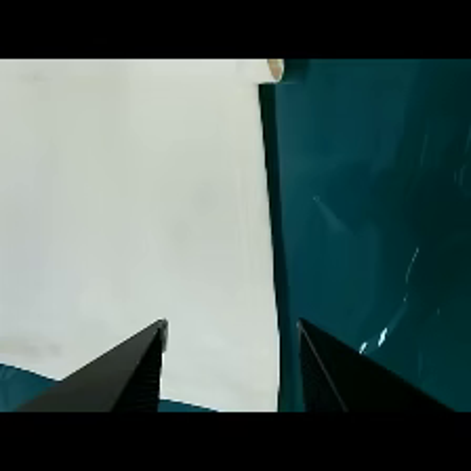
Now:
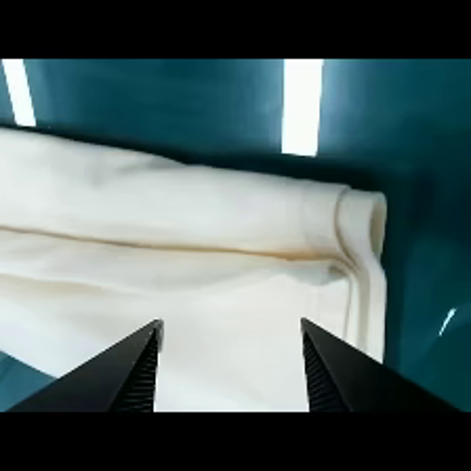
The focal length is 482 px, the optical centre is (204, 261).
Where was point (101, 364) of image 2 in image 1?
on the gripper
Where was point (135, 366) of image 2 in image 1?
on the gripper
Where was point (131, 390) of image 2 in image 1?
on the gripper
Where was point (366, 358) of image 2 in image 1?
on the gripper
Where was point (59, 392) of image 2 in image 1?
on the gripper
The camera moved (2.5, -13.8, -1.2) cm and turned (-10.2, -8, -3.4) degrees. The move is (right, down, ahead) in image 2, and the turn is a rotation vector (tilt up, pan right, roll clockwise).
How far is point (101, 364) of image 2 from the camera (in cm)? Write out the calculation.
Match in image 1: it moves with the camera, so can't triangulate
Depth by eye ≈ 12.6 cm
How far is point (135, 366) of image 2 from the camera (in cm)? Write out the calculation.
Match in image 1: it moves with the camera, so can't triangulate
Depth by eye ≈ 13.2 cm
